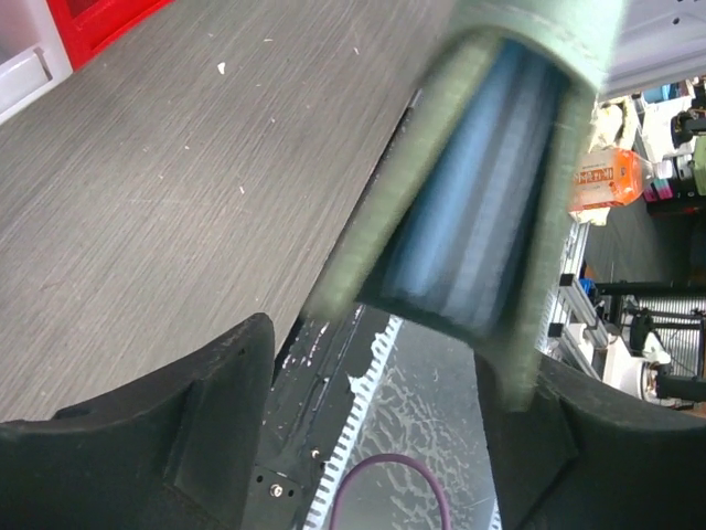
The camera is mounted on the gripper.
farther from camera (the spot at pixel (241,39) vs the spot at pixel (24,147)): spot at pixel (241,39)
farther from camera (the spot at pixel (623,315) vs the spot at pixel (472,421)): spot at pixel (623,315)
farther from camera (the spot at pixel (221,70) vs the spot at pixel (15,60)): spot at pixel (221,70)
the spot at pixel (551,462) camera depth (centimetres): 8.0
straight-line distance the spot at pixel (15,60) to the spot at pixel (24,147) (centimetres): 6.0
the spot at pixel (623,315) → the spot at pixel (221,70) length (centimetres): 425.3
